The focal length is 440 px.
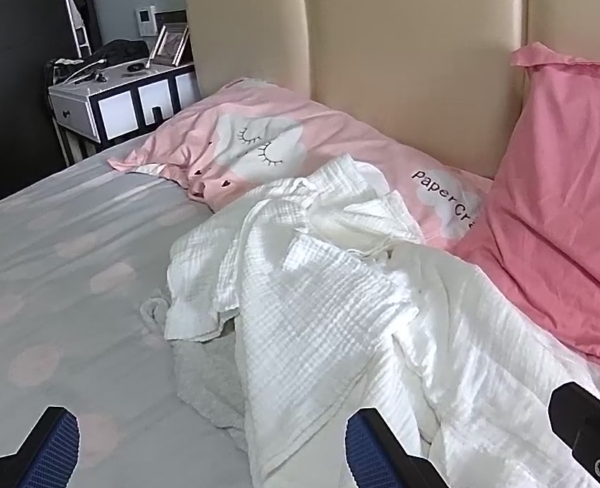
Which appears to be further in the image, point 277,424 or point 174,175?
point 174,175

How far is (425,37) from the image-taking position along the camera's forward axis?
62.5 cm

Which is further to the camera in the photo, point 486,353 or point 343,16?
point 343,16

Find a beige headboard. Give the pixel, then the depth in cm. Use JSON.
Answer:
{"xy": [413, 24], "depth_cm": 63.0}

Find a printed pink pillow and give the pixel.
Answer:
(284, 139)

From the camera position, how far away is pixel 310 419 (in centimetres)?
33.9

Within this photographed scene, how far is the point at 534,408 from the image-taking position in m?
0.29

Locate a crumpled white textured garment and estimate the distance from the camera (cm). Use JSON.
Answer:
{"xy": [363, 326], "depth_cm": 34.2}

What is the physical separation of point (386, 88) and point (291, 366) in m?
0.54

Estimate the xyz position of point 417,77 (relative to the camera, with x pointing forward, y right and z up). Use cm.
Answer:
(67.1, 19.9, 27.0)

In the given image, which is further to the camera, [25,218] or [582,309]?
[25,218]

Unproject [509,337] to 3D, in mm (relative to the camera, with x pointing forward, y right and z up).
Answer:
(326, 173, -69)

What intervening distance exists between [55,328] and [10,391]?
0.383 feet

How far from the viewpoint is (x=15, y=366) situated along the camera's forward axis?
0.45 metres

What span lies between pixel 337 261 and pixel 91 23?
1.45 metres

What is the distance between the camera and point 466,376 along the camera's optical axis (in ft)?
1.09

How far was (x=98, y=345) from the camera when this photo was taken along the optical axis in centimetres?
49.2

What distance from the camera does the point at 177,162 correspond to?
811 mm

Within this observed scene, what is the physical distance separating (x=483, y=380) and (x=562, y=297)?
283 mm

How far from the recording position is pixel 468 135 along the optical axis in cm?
65.1
